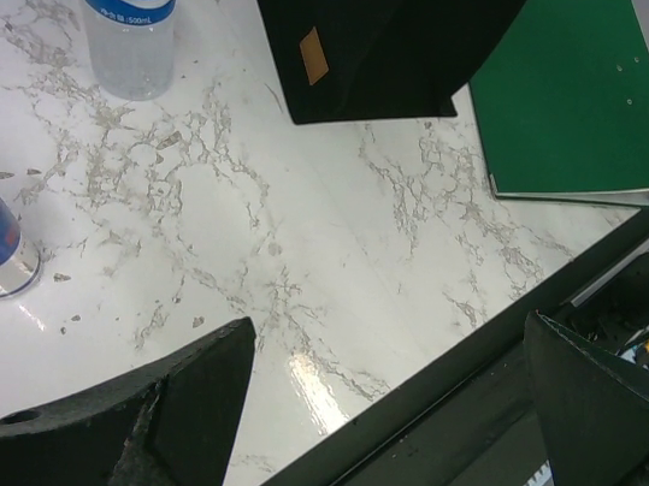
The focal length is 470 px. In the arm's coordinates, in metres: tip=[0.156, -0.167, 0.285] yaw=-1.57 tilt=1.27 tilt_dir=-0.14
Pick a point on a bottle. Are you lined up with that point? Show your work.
Bottle: at (127, 12)
Where the gripper would land if lowered straight down: (252, 400)
Error right in the image ≈ -0.130 m
Error up in the image ≈ 0.251 m
Image right, in the arm's axes = (cos(yaw), sin(yaw)) = (cos(-1.57), sin(-1.57)) = (0.001, -1.000)
Image up, in the arm's axes = (-sin(yaw), cos(yaw)) = (1.000, 0.001)
Move = error right · image right + error up · image up = -0.130 · (0.001, -1.000) + 0.251 · (1.000, 0.001) = (0.251, 0.130) m
Goal = tip + move = (0.156, -0.167) + (0.251, 0.130) = (0.407, -0.037) m
Distance to move = √(0.251² + 0.130²) = 0.283 m
Lined up (within 0.02 m)? 0.283 ≥ 0.02, so no
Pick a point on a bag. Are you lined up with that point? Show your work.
Bag: at (365, 48)
Where the gripper would land if lowered straight down: (252, 400)
Error right in the image ≈ 0.043 m
Error up in the image ≈ 0.272 m
Image right, in the arm's axes = (cos(yaw), sin(yaw)) = (cos(-1.57), sin(-1.57)) = (0.001, -1.000)
Image up, in the arm's axes = (-sin(yaw), cos(yaw)) = (1.000, 0.001)
Move = error right · image right + error up · image up = 0.043 · (0.001, -1.000) + 0.272 · (1.000, 0.001) = (0.272, -0.043) m
Goal = tip + move = (0.156, -0.167) + (0.272, -0.043) = (0.428, -0.210) m
Distance to move = √(0.272² + (-0.043)²) = 0.275 m
Lined up (within 0.02 m)? 0.275 ≥ 0.02, so no
